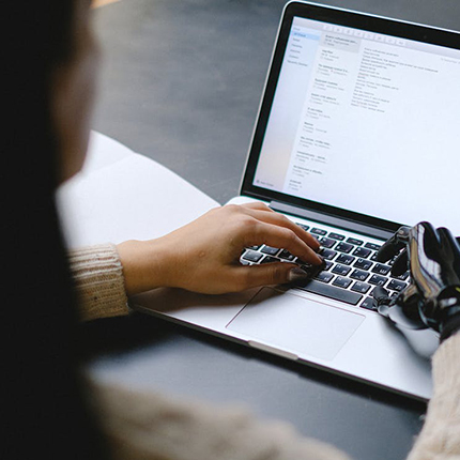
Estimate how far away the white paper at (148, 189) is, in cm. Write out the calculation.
Edge pixels: (92, 134), (218, 206)
Real size ≈ 21.0 cm
Apparent size = √((218 − 92)² + (206 − 134)²) = 145 px
Focal length ≈ 680 px
Depth = focal length × real size ÷ apparent size = 680 × 21.0 ÷ 145 = 98.5 cm
